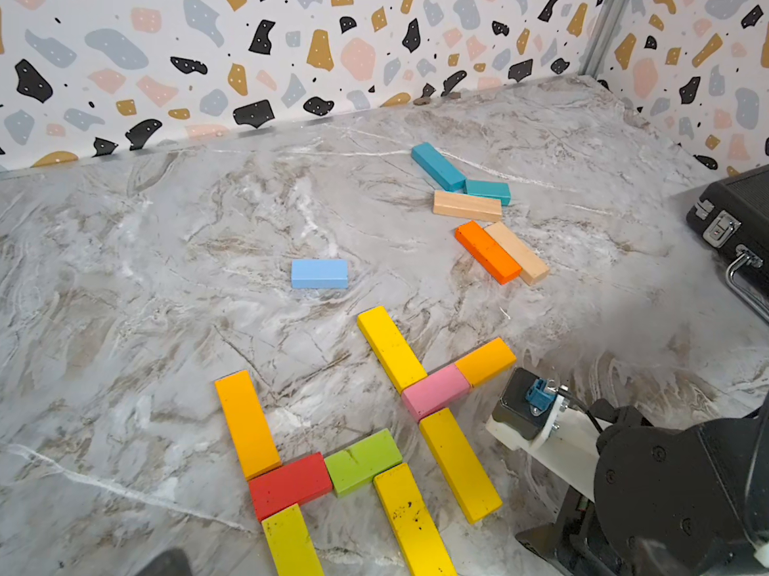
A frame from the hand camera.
forward end effector travel left to the green block at (372, 456) - 218 mm
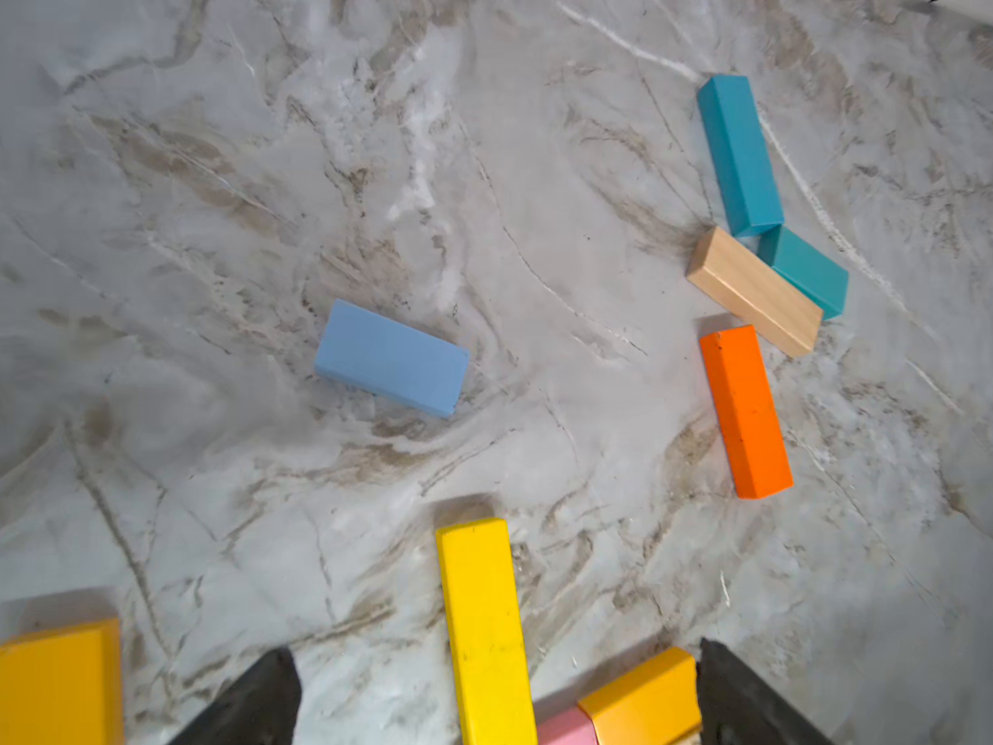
forward end effector travel left to the orange block at (731, 350) - 177 mm
